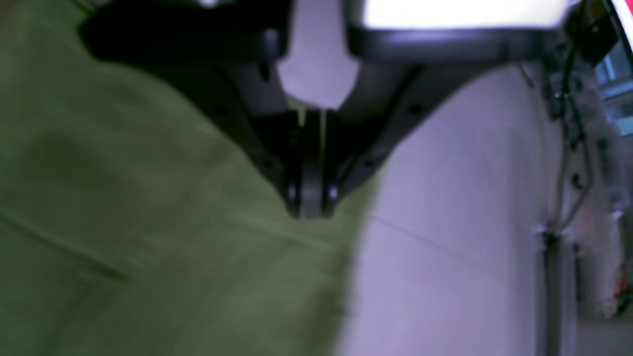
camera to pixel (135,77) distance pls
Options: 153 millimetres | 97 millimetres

153 millimetres

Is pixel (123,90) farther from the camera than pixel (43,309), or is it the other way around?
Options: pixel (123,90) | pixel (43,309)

pixel (123,90)

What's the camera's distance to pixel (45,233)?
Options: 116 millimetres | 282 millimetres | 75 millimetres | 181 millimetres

116 millimetres

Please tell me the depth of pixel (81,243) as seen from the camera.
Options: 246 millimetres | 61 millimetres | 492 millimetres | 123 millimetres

123 millimetres

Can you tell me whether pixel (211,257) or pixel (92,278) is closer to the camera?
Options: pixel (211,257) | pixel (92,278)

pixel (92,278)

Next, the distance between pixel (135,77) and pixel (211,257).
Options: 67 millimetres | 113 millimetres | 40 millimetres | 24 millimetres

113 millimetres

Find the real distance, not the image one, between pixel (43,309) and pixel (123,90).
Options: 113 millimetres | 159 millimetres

113 millimetres

